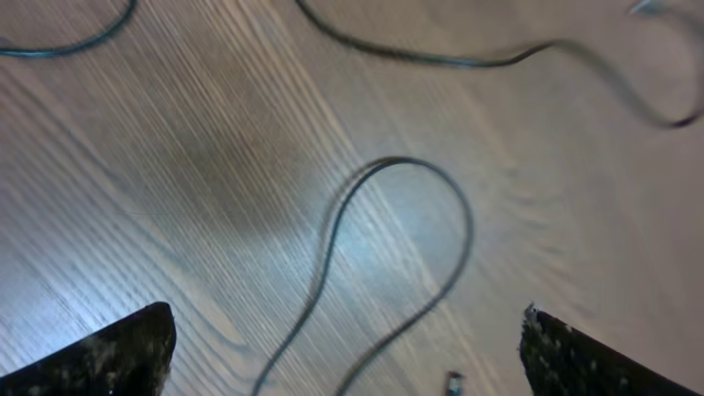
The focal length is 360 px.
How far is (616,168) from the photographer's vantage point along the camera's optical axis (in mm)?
358

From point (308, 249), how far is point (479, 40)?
0.233 metres

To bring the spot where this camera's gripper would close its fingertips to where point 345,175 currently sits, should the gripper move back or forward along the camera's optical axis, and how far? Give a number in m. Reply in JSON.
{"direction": "forward", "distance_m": 0.199}

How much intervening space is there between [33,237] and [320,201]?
0.668 feet

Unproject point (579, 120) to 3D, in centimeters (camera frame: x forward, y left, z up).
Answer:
(34.2, -21.8, 7.6)

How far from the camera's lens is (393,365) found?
0.320 meters

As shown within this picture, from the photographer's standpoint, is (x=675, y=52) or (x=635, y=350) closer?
(x=675, y=52)

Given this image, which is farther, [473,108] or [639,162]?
[639,162]

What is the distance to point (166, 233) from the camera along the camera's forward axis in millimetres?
267

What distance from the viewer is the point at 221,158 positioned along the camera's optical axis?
0.888ft

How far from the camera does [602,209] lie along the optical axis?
0.358 meters

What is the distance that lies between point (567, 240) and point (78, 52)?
17.27 inches

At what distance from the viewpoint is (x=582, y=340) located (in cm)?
7.4

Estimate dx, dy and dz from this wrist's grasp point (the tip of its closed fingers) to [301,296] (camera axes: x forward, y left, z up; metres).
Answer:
(0.199, 0.041, -0.046)

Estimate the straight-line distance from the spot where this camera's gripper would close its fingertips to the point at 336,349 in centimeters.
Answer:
23.1

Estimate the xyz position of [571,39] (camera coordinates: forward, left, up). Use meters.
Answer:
(0.332, -0.205, 0.150)

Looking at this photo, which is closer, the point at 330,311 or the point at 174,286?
the point at 174,286

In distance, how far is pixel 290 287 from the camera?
0.957ft

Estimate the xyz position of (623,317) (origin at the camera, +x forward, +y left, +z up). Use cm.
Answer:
(37.7, -28.8, -12.6)

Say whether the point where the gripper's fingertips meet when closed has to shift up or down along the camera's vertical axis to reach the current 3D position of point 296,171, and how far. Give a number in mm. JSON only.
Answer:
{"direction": "up", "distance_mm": 56}

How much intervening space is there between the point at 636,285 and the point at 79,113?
0.533 m

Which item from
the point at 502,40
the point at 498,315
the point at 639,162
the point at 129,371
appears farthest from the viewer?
the point at 639,162

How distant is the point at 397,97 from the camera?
298 mm

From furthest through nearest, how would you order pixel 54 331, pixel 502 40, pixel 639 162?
pixel 639 162, pixel 502 40, pixel 54 331

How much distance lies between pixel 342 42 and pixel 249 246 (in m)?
0.178

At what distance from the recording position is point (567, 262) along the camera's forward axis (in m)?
0.354

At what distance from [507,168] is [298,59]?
0.682 ft
